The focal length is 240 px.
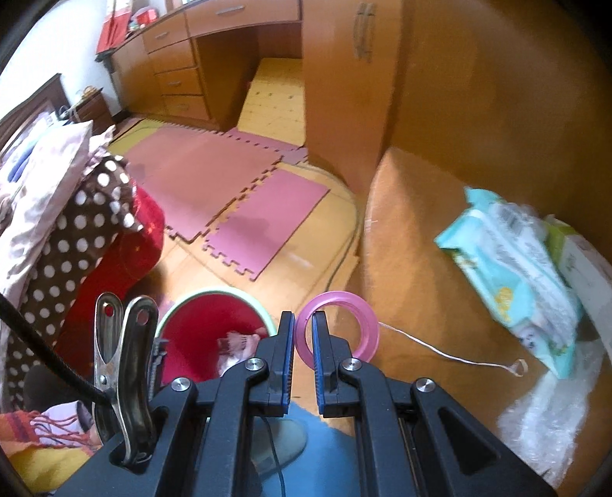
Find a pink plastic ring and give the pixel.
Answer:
(363,326)

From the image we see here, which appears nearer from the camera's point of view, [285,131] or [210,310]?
[210,310]

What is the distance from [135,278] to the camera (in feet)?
1.73

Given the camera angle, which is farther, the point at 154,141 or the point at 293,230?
the point at 154,141

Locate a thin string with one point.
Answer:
(440,351)

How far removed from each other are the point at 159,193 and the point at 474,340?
117.1 centimetres

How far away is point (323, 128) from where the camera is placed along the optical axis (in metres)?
0.74

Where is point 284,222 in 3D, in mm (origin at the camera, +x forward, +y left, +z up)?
(826, 74, 92)

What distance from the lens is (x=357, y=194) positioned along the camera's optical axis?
28.14 inches

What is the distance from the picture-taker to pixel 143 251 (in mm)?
526

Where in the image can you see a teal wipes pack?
(510,261)

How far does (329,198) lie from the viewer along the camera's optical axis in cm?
89.2

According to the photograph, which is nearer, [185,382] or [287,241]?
[185,382]

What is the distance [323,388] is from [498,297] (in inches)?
7.38

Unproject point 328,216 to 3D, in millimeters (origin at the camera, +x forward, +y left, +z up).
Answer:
(844, -81, 115)

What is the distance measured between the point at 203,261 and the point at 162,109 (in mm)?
1307

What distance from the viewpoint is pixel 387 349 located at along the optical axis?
166 millimetres

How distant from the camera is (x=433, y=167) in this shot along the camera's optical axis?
286 mm

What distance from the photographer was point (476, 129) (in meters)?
0.21

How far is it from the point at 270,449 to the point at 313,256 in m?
0.57

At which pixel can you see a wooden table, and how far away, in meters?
(421, 249), 0.214 meters

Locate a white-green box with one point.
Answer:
[583,261]
